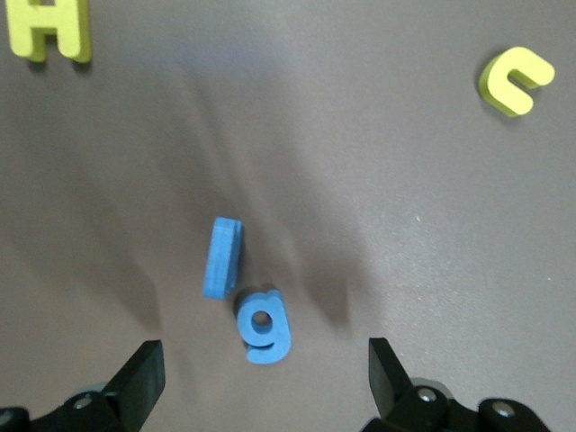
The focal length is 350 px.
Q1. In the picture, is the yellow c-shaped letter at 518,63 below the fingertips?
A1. no

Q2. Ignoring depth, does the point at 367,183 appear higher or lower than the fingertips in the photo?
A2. higher

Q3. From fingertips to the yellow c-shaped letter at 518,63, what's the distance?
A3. 6.6 inches

